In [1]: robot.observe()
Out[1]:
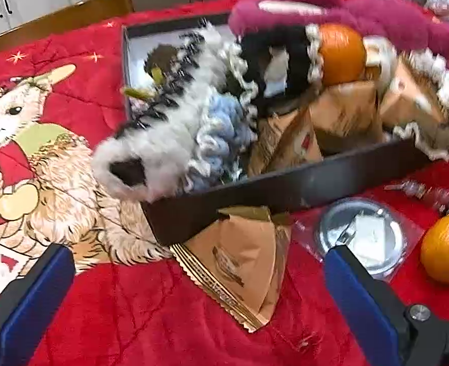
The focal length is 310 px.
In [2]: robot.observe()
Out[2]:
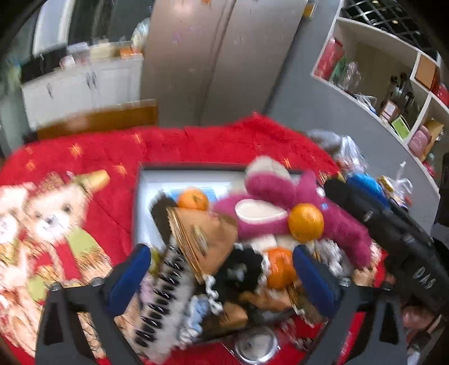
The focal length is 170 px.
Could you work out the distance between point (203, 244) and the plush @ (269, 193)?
The distance of point (203, 244) from the plush @ (269, 193) is about 9.0 cm.
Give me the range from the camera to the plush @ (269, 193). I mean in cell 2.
The plush @ (269, 193) sits 16.7 cm from the camera.
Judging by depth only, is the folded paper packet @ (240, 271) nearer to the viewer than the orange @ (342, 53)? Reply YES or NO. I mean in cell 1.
YES
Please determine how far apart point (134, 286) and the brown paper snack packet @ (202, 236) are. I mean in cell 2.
Point (134, 286) and the brown paper snack packet @ (202, 236) sit about 5.4 cm from each other.
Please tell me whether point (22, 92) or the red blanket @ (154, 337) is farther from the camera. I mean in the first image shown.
Out of point (22, 92) and the red blanket @ (154, 337), the one further from the camera is point (22, 92).
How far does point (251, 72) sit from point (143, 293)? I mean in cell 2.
Measured in 3D, the distance from point (143, 293) to point (251, 72) is 122.3 cm.
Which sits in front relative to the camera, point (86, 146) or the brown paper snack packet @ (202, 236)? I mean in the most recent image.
Of the brown paper snack packet @ (202, 236) and point (86, 146), the one nearer the lens is the brown paper snack packet @ (202, 236).
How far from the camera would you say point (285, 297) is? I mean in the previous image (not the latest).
Point (285, 297) is at a depth of 13.9 cm.
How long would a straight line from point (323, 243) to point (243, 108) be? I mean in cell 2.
A straight line from point (323, 243) to point (243, 108) would be 117.3 cm long.
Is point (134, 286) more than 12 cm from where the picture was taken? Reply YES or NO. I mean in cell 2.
NO
